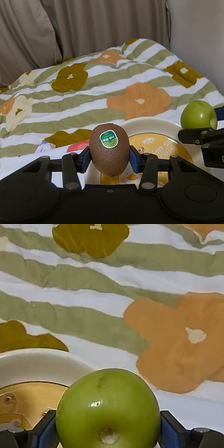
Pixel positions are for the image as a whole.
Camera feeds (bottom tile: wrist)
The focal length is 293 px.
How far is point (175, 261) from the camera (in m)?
0.628
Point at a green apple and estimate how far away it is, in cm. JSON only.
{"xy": [108, 420], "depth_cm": 11.6}
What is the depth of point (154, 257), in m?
0.647
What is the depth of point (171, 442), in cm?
11.0
